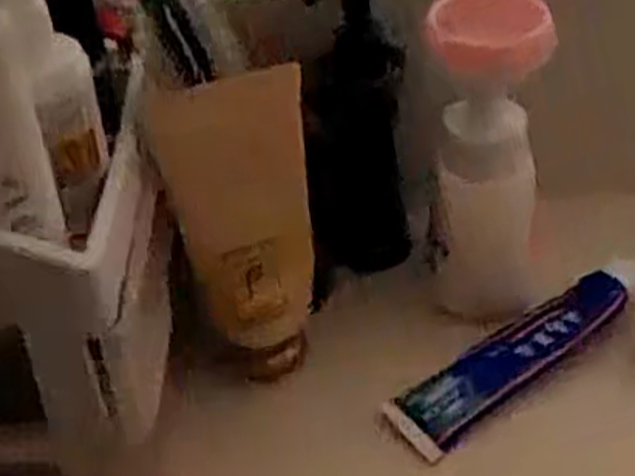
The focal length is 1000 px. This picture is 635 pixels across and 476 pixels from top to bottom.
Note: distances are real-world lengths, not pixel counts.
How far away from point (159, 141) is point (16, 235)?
0.109 m

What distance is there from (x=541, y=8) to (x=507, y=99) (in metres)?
0.050

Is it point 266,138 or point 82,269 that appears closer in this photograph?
point 82,269

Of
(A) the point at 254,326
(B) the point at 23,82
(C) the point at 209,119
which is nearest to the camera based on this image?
(B) the point at 23,82

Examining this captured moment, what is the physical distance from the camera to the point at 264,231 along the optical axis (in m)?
0.497

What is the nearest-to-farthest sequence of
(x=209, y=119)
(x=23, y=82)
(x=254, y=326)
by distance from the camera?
(x=23, y=82) → (x=209, y=119) → (x=254, y=326)

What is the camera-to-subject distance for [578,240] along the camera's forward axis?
2.016 ft

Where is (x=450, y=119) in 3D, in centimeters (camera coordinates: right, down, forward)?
(6.9, -6.1, 51.4)

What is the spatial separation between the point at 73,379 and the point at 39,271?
0.061 m

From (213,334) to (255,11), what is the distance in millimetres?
166

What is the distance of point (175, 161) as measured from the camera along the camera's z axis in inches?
18.36

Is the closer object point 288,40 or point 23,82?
point 23,82

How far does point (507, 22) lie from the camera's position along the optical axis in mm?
482

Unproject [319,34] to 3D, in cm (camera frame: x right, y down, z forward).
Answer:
(0.1, -10.9, 53.0)

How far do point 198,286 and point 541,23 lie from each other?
0.213 m

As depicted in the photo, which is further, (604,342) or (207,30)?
(604,342)

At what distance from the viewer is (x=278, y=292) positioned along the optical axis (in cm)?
51.3

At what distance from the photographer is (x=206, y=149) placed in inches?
18.43

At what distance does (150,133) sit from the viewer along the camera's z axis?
17.92 inches

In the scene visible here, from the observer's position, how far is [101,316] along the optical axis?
39.9 cm

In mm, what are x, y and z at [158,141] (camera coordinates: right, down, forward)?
(-73, -44, 459)

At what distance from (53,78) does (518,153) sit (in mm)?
250

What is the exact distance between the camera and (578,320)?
53.8cm
